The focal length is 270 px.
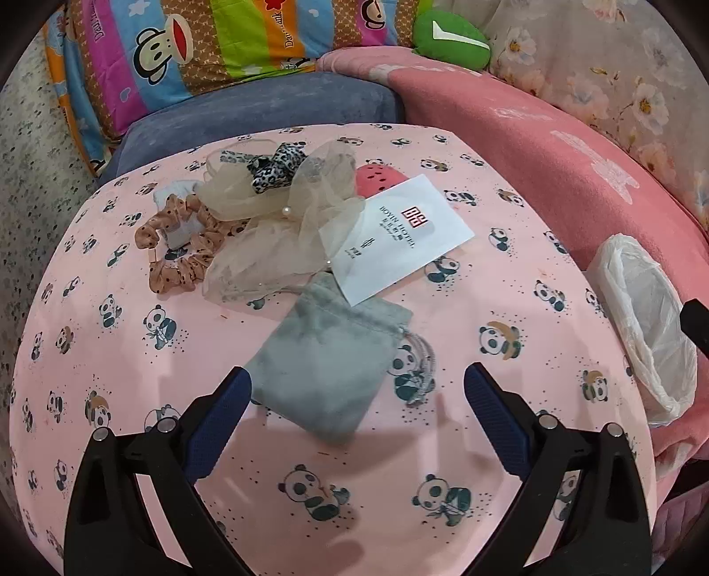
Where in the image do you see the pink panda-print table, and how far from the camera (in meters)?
[510, 284], 0.200 meters

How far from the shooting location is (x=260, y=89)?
0.598 metres

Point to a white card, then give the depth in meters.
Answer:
[399,239], 0.184 meters

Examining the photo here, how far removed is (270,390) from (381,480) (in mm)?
80

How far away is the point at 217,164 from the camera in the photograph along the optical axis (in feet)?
0.537

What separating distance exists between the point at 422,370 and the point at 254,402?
0.337 feet

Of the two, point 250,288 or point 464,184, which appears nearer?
point 250,288

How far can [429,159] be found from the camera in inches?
12.35

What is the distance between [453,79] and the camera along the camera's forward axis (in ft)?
1.777

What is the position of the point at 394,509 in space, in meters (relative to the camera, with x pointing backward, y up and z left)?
(-0.109, -0.119, -0.021)

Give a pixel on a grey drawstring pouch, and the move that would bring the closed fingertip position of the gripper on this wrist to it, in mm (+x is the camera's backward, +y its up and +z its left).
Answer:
(328, 359), offset (-26, -8, 16)

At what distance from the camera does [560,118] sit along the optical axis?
0.516 m

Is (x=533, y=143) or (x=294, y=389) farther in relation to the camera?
(x=533, y=143)

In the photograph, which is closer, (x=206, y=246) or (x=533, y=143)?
(x=206, y=246)

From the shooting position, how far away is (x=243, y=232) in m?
0.188

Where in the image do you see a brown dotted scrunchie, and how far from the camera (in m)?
(177, 248), 0.207 m

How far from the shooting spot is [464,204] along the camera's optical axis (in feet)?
0.853

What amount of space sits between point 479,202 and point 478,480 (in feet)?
0.857

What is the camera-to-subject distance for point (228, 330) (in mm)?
167

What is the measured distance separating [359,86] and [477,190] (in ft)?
1.791

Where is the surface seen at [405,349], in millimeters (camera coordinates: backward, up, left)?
(-166, -38, -31)

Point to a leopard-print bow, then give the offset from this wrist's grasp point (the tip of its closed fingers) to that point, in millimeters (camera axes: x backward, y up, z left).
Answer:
(273,166), offset (-24, 111, 51)
